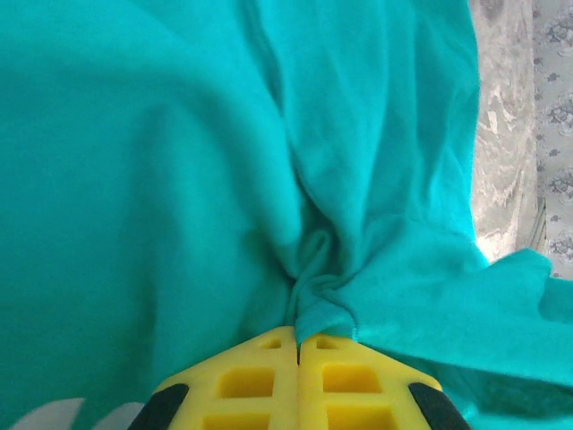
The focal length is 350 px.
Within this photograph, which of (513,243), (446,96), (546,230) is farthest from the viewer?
(546,230)

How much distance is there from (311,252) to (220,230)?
0.028 meters

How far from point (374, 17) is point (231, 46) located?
7.2cm

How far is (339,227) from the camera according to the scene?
10.1 centimetres

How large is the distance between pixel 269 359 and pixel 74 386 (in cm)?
3.7

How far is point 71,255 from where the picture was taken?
0.064 metres

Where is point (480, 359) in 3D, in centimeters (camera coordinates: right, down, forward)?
(4.6, 3.5, 8.5)

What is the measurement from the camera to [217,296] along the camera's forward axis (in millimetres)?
82

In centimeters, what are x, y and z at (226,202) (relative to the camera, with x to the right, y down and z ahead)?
(-1.5, -0.3, 8.5)

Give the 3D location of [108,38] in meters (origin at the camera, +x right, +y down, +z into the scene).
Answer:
(-0.033, -0.032, 0.063)

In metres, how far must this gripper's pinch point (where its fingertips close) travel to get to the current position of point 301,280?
0.018

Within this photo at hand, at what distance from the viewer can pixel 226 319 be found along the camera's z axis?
0.277 ft

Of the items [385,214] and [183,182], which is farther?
[385,214]

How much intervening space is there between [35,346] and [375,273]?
0.256 ft

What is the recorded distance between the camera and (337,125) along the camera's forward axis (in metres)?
0.108

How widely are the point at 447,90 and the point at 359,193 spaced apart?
0.341 feet

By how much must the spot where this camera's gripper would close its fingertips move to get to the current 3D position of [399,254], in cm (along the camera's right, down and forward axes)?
(3.2, -2.3, 1.3)

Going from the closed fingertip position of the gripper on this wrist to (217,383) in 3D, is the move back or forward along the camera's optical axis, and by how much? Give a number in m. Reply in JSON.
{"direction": "back", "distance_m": 0.028}

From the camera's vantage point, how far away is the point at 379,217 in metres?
0.119

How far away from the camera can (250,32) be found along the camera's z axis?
0.296ft

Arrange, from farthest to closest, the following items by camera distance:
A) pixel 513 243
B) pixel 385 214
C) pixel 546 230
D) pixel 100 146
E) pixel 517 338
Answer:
pixel 546 230, pixel 513 243, pixel 385 214, pixel 517 338, pixel 100 146

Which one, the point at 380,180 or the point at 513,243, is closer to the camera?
the point at 380,180

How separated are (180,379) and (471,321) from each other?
0.240ft

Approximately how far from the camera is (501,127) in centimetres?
33.6

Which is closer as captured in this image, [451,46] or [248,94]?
[248,94]

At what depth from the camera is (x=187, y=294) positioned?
7.6 centimetres

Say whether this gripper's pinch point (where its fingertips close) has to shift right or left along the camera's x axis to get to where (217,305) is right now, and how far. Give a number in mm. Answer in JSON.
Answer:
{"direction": "left", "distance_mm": 19}
